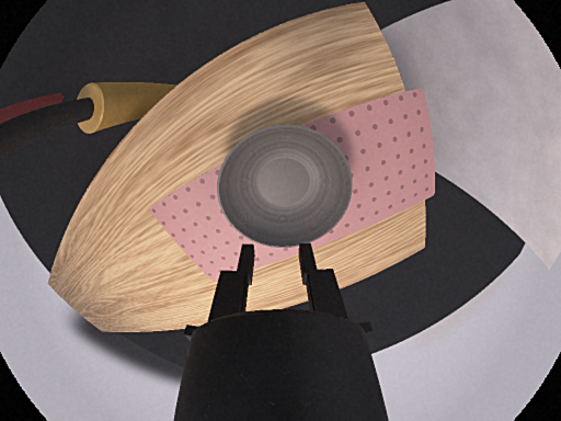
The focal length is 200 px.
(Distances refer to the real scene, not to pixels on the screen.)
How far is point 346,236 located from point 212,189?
25.7 cm

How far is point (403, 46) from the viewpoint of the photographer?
36.3 centimetres

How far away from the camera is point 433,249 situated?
54.45 inches

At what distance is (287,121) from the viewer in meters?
0.248

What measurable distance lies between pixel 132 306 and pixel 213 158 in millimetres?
658

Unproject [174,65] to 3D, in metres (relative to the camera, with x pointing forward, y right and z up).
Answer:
(0.653, -0.505, 0.693)

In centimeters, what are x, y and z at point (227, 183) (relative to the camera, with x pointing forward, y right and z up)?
(25.8, -7.3, 3.7)

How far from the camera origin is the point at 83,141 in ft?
2.493

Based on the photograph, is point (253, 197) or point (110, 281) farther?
point (110, 281)

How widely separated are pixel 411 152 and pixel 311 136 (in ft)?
0.627

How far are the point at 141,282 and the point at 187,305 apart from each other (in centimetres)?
14.9

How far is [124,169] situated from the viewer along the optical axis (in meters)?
0.264

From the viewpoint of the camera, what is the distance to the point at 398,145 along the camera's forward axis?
0.266m

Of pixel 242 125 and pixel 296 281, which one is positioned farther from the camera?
pixel 296 281

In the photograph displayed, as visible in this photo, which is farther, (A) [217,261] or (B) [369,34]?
(A) [217,261]

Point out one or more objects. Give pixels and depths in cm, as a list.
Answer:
- bowl [284, 185]: 29.4 cm

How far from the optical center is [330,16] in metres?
0.166

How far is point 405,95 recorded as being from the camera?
0.731ft
